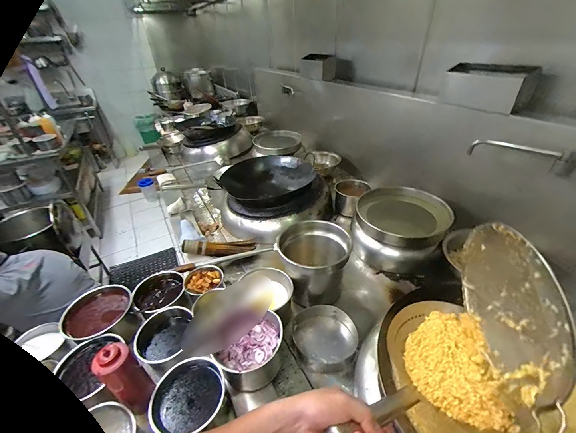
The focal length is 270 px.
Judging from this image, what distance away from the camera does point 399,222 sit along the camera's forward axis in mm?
1084

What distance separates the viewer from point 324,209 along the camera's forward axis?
1241mm

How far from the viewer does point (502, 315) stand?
43.8cm

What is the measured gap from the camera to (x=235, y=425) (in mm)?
352

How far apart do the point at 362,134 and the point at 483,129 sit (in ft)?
3.953

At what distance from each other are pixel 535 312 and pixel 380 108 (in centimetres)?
179.4

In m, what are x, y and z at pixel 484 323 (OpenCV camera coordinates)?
(0.349, 0.189, 0.473)

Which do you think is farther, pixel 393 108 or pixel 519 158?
pixel 393 108

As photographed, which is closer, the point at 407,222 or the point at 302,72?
the point at 407,222

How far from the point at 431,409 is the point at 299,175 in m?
1.066

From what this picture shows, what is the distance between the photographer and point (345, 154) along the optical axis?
2236 mm

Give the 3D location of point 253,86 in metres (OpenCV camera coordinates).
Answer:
(-0.346, -1.299, 2.665)

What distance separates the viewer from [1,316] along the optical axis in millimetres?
1032

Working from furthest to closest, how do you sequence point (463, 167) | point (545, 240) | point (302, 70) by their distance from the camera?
point (302, 70) > point (463, 167) > point (545, 240)

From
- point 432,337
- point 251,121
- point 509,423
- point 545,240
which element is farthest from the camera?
point 251,121

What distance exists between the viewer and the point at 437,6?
108.2cm

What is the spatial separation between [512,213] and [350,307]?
0.647m

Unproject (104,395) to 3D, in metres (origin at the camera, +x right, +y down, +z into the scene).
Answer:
(-0.405, 0.395, 0.588)

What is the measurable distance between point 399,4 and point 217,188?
143.0 centimetres

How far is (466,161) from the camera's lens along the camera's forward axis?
3.368 ft

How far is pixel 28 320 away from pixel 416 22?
2.368 meters

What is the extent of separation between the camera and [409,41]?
1.555m

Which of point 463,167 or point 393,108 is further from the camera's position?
point 393,108
